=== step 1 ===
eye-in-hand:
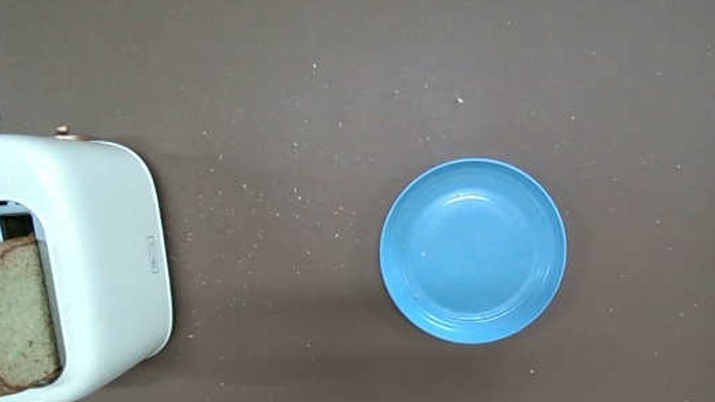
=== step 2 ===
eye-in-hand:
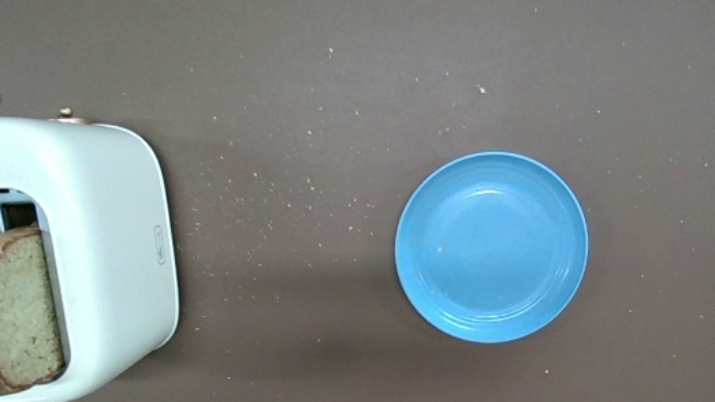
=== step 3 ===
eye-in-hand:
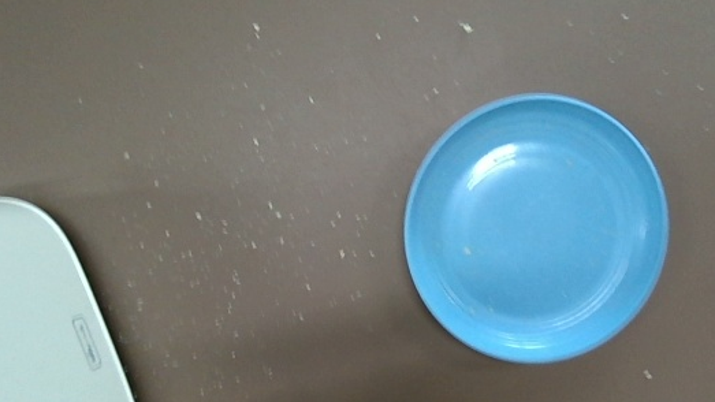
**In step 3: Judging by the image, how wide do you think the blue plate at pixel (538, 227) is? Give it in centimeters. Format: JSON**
{"value_cm": 19.9}

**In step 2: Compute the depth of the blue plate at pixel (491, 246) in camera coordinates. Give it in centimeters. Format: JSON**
{"value_cm": 55.6}

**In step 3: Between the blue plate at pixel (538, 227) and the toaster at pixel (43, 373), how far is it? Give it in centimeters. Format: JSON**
{"value_cm": 34.2}

